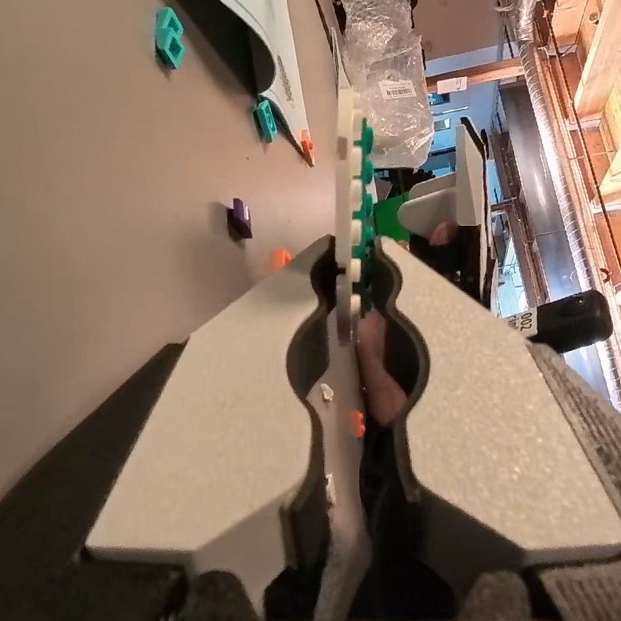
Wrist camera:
the white round plate near 346,179 depth (inches):
4.3
the purple brick near 237,215 depth from viewpoint (inches):
7.5
range to the point at 527,465 (inches):
2.8
the point at 402,472 or the point at 304,375 in front:
point at 402,472
camera depth of the point at 72,228 (inches):
4.3
